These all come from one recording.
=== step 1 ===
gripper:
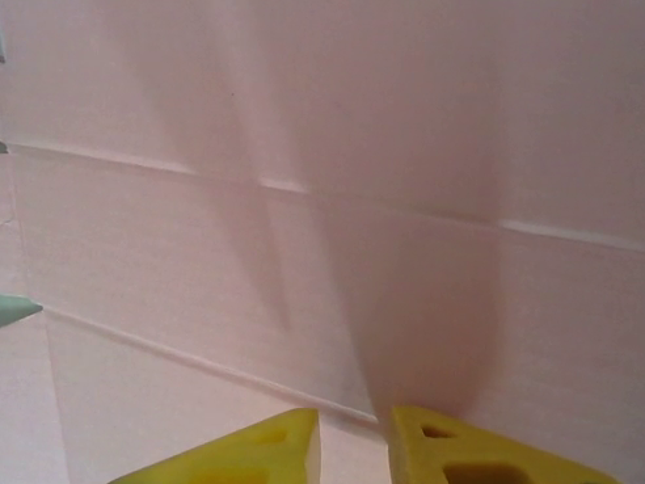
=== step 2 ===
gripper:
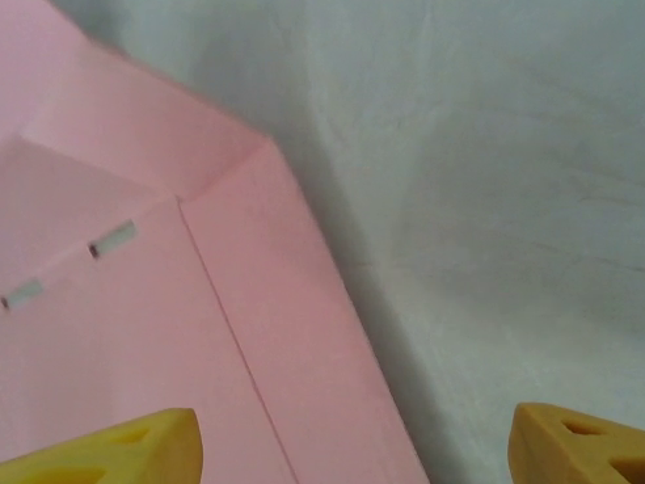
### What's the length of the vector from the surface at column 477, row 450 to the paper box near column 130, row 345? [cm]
10.7 cm

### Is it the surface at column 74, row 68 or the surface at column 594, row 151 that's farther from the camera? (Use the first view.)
The surface at column 74, row 68

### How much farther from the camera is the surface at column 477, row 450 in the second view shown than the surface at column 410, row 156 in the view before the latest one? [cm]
4.6 cm

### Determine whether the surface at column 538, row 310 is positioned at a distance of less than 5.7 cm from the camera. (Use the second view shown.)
No

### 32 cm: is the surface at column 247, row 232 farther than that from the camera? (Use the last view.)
No

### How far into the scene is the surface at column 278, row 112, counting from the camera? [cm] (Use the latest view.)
13.9 cm

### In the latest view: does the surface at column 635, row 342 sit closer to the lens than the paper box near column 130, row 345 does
Yes

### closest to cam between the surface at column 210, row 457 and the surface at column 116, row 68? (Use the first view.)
The surface at column 210, row 457

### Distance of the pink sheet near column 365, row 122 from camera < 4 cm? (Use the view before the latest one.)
No

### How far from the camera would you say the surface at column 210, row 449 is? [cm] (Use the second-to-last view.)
7.6 cm

